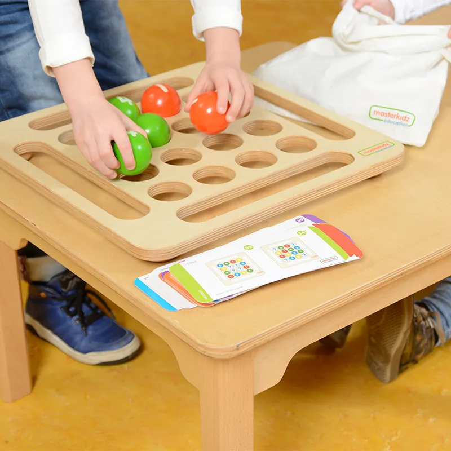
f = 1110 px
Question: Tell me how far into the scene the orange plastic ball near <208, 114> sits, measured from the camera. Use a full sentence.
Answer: Measured from the camera, the orange plastic ball near <208, 114> is 136 cm away.

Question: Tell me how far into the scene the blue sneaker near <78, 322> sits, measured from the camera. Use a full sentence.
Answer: Measured from the camera, the blue sneaker near <78, 322> is 165 cm away.

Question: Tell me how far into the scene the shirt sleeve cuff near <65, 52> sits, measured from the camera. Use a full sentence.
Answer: Measured from the camera, the shirt sleeve cuff near <65, 52> is 131 cm away.

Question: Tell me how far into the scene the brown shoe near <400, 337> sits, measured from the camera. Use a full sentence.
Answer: Measured from the camera, the brown shoe near <400, 337> is 154 cm away.

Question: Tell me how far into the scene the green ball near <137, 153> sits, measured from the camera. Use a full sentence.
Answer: Measured from the camera, the green ball near <137, 153> is 128 cm away.

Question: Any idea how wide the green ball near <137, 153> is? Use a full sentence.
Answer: A grasp on the green ball near <137, 153> requires a jaw opening of about 5 cm.

